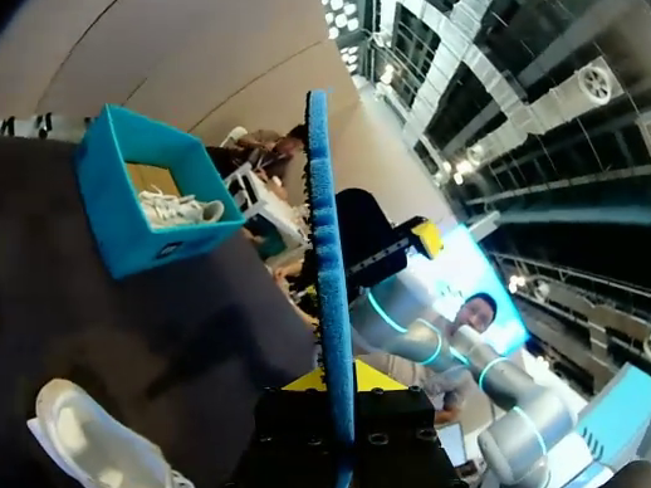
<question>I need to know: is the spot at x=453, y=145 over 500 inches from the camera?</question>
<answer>no</answer>
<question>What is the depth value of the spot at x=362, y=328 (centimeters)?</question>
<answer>47.1 centimeters</answer>
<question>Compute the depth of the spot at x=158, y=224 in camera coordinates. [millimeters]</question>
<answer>435 millimeters</answer>
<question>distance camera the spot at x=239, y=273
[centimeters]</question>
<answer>78.2 centimeters</answer>
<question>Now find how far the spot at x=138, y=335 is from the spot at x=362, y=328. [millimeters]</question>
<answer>400 millimeters</answer>
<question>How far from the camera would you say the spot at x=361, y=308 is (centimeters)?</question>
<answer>47.5 centimeters</answer>
